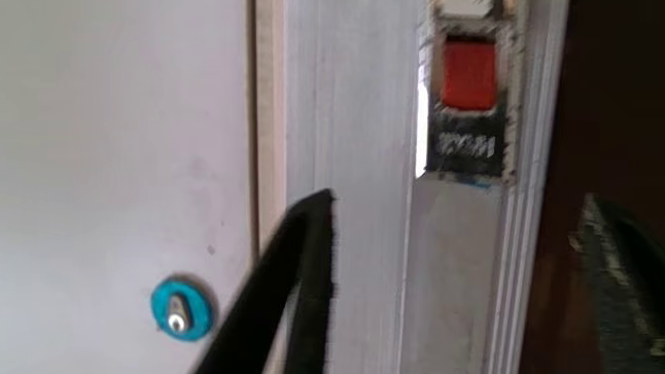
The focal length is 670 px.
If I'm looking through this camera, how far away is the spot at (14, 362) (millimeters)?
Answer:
Approx. 569 mm.
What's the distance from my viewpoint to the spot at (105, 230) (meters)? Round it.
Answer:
Approx. 0.50 m.
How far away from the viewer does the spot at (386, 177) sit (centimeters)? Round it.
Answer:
Approx. 18 cm.
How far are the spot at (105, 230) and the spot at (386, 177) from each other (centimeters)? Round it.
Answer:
Approx. 37 cm.
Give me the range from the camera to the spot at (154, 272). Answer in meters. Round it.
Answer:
Approx. 0.49 m.
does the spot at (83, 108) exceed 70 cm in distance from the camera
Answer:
No.
